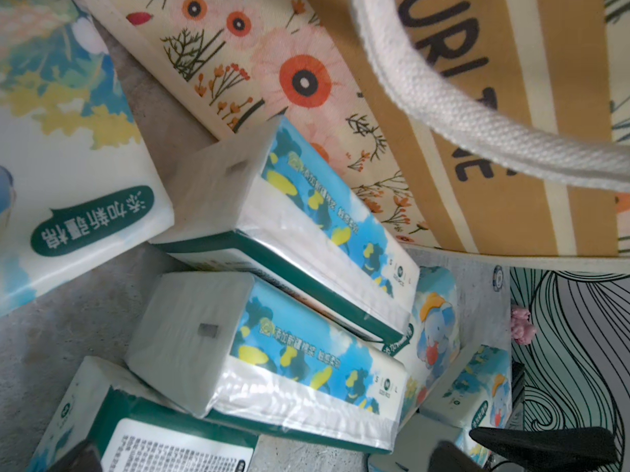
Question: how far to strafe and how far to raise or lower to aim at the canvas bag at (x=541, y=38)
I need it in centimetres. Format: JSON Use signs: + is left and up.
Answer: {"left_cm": -11, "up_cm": 10}

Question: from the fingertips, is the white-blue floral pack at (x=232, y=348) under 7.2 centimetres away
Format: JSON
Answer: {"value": true}

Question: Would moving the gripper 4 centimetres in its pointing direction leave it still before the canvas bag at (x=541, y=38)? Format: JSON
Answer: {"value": true}

